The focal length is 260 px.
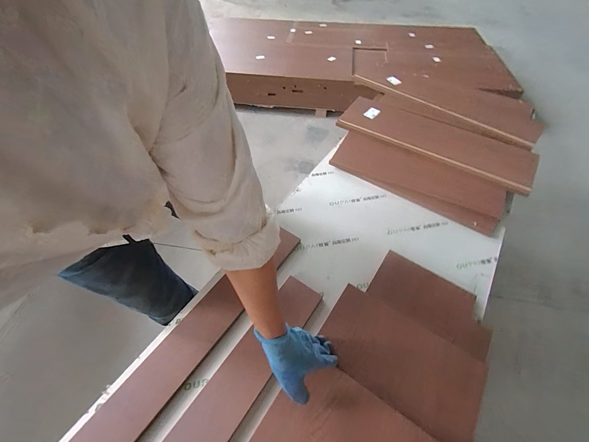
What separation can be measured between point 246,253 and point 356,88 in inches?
72.17

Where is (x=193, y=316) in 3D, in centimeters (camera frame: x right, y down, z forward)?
(-24.1, 22.9, 62.9)

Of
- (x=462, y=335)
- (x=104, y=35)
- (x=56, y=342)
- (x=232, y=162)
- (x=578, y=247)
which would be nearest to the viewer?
(x=104, y=35)

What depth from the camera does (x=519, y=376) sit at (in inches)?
42.04

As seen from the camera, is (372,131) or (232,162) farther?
(372,131)

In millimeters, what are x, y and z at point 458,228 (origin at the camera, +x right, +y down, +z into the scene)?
(501, 24, 802)

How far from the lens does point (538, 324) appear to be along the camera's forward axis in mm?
1117

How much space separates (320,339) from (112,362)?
3.627 feet

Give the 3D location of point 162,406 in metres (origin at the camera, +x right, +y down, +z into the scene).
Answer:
(-0.268, 0.377, 0.536)

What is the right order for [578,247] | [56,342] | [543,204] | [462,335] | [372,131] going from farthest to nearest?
1. [543,204]
2. [578,247]
3. [56,342]
4. [372,131]
5. [462,335]

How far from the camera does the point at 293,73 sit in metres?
2.115

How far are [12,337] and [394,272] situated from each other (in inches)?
62.82

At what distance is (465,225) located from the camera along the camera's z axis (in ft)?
2.646

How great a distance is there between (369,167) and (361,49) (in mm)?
1849

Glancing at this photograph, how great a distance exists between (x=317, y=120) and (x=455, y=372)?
192.0 cm

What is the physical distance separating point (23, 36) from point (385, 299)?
66.0 centimetres

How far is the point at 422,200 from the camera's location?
0.845 meters

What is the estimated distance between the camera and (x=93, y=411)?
1.728 feet

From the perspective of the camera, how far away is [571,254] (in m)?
1.415

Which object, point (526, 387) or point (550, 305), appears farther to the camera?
point (550, 305)

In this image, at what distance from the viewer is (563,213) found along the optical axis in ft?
5.084

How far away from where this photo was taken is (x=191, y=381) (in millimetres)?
560

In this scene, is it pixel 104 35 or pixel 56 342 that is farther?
pixel 56 342
